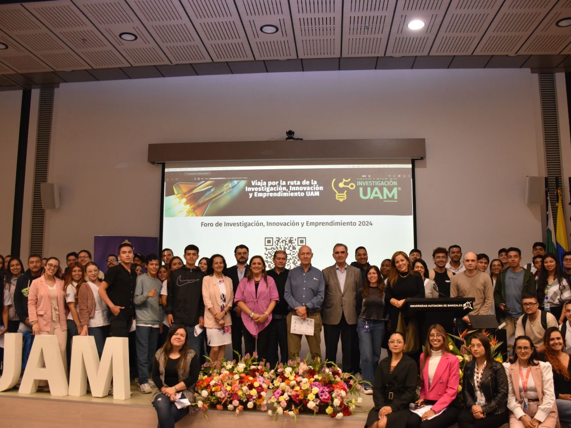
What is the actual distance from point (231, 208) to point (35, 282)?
2960 mm

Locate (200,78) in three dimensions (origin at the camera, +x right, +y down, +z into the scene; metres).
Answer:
(-1.28, -2.06, 7.59)

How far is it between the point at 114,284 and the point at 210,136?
3.23 m

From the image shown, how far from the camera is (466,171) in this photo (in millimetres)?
6966

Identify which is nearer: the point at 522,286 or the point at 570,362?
the point at 570,362

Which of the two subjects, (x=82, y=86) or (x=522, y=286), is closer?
(x=522, y=286)

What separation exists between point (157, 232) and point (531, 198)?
525 cm

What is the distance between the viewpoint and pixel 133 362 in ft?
17.4

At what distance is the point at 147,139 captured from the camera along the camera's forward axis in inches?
298

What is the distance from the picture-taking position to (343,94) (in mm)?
7298

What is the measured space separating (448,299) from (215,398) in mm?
2040

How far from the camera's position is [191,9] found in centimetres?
546

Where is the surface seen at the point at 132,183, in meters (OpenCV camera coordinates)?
(-2.27, -0.45, 7.48)

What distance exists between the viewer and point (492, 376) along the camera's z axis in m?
3.59

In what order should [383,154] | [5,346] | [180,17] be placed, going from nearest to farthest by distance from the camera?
[5,346], [180,17], [383,154]

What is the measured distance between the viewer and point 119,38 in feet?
19.9

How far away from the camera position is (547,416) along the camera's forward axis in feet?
11.4

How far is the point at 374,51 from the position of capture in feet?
20.7

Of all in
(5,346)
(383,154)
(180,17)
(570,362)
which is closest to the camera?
(570,362)

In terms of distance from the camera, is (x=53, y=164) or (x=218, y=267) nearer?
(x=218, y=267)

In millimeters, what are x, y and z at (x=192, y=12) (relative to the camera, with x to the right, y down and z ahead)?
(-1018, -2218, 5511)

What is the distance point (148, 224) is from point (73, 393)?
10.6 ft

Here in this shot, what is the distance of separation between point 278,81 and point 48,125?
3678 millimetres
